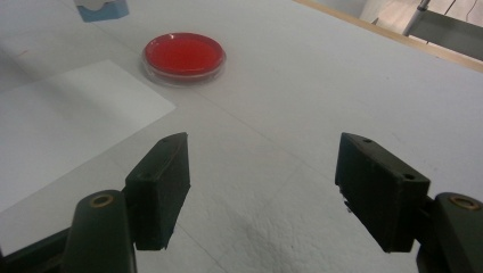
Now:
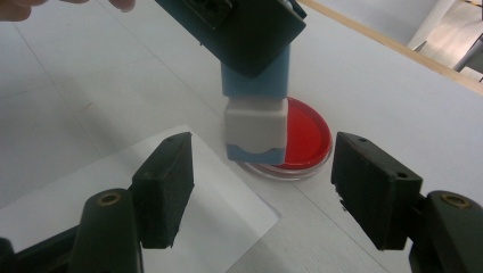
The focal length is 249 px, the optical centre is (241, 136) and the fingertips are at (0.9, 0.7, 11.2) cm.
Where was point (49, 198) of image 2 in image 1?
out of view
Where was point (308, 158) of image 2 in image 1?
[202, 66]
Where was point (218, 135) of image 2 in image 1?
[134, 64]
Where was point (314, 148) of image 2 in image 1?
[210, 60]
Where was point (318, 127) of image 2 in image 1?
[212, 47]
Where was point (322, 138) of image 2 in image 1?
[218, 54]
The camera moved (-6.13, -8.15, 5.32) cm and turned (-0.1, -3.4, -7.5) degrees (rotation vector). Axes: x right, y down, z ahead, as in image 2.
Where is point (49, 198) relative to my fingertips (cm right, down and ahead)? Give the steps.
Same point in image 1: out of view, so can't triangulate
Estimated depth ≈ 14.0 cm
Right of the camera ≈ -10.9 cm
Down from the camera ≈ 3.6 cm
Offset = (right, down, depth) - fingertips = (-10.9, 3.6, 14.0) - (0.9, 0.7, 11.2) = (-11.8, 2.9, 2.8) cm
If I closed now, would that point be between the fingertips? no
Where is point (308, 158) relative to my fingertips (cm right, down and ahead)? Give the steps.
Same point in image 1: (202, 66)
Lens distortion: small
With the camera's turn undone = (202, 66) rotated by (0.1, 3.4, 7.5) degrees = (226, 62)
Parallax in y = 62 - 158 = -96 px
Pixels from centre = 62 - 136 = -74 px
Depth = (focal length · move down - pixels from centre · move ahead) / parallax = (249 · (-8.15) - (-74) · 5.32) / (-96) = (-2029.35 - (-393.68)) / (-96) = -1635.67 / (-96) = 17.0 cm
Right of the camera = (x - centre x) · depth / focal length = (308 - 241) · 17.0 / 249 = 4.6 cm
Down from the camera = (y - centre y) · depth / focal length = (158 - 136) · 17.0 / 249 = 1.5 cm
Offset = (right, down, depth) - fingertips = (4.6, 1.5, 17.0) - (0.9, 0.7, 11.2) = (3.7, 0.8, 5.8) cm
If I closed now, would that point be between the fingertips? no
